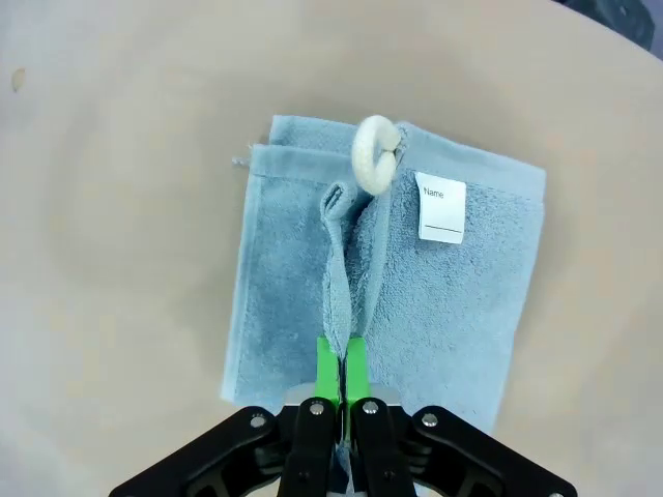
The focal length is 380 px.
Prompt: The surface at (313,40) closer than the surface at (406,442)?
Response: no

Prompt: camera to the surface at (234,328) distance pls
A rough figure will do.
Response: 8 in

Prompt: Give me the range from the camera to the surface at (594,223). A rough figure will do.
Response: 9 in

Prompt: how far away is the surface at (604,61) from the camera in this shot
A rough figure will do.
Response: 8 in

Prompt: The surface at (110,305) from the surface at (313,40), distance? A rough figure will do.
Response: 8 in

Prompt: Does the surface at (241,413) or the surface at (110,305) sit farther from the camera?
Response: the surface at (110,305)

Prompt: Estimate the true distance between the surface at (406,442) and the surface at (594,223). A rough figure will do.
Response: 9 in

